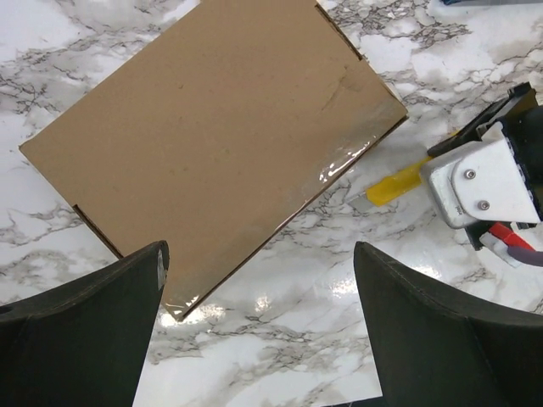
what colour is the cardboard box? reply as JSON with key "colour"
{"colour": "brown"}
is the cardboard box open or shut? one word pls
Shut
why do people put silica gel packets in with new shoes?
They soak up moisture so the shoes don't get damp or mouldy.
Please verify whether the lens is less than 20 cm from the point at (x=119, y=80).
No.
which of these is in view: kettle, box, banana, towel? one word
Box
